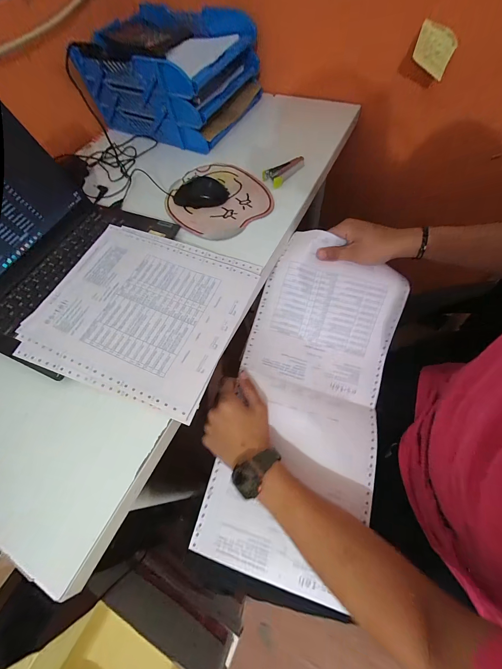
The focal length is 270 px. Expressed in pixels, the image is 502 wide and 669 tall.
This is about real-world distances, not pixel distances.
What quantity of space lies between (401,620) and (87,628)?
0.67 m

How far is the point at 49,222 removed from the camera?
1.624ft

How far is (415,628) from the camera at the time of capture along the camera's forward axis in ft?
0.91

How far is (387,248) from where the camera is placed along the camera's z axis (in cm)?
45.0

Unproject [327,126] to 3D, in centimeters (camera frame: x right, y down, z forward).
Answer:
(21.6, -58.8, 75.5)

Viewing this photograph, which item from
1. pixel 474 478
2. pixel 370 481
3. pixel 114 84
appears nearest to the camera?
pixel 474 478

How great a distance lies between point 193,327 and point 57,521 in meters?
0.28

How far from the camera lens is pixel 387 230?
44.1cm

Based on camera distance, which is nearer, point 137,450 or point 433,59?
point 137,450

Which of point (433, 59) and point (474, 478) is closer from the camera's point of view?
point (474, 478)

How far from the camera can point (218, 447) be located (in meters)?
0.40

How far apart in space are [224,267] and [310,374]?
0.772 feet

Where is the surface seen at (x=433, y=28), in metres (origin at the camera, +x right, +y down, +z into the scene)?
(0.333, -0.557, 0.484)

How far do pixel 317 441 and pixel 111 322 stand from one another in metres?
0.37

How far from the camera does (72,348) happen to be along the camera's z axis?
0.38m

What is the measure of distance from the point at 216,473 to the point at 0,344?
0.38m

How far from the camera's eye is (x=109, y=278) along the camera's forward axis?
17.18 inches

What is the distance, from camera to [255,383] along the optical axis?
1.473 feet

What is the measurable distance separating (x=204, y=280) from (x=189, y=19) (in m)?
0.66

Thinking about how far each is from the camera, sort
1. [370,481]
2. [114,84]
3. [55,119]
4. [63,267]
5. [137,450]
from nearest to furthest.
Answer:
[137,450] < [370,481] < [63,267] < [114,84] < [55,119]

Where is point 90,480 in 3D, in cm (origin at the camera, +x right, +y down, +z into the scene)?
(-20.0, 18.2, 33.9)

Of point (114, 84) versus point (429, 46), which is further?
point (114, 84)

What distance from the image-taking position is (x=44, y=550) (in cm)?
29.0
